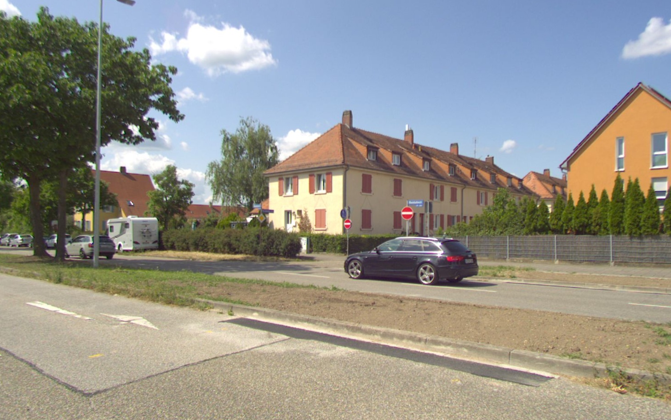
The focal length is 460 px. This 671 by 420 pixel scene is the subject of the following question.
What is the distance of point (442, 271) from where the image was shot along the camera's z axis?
13.3m

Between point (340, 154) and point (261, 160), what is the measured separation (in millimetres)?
15677

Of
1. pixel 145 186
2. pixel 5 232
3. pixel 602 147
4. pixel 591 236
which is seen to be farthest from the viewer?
pixel 145 186

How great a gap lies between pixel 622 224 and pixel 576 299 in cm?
1028

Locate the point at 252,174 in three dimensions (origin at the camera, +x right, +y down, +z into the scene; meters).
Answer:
(-8.83, -3.64, 48.83)

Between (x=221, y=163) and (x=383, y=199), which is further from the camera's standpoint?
(x=221, y=163)

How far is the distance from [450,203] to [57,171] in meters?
34.3

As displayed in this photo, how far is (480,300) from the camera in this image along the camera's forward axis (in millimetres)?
10212

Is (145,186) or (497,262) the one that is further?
(145,186)

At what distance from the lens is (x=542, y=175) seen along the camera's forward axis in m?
75.6

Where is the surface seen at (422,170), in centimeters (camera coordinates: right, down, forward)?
(810, -356, 4283)

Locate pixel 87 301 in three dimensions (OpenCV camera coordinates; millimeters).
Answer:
(-5361, 1930, 9827)

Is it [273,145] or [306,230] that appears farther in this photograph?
[273,145]

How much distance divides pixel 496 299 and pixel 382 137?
115 feet

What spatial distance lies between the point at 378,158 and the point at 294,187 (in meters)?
7.47

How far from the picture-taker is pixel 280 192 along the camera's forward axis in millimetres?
38272

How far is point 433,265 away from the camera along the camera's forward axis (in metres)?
13.2

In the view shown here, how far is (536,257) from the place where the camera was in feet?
69.5

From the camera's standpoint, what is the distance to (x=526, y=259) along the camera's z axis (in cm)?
2145

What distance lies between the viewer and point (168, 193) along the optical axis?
123 ft

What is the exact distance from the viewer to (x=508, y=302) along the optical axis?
393 inches

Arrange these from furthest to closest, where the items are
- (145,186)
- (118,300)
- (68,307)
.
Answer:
(145,186)
(118,300)
(68,307)

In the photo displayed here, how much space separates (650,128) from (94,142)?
32916 millimetres
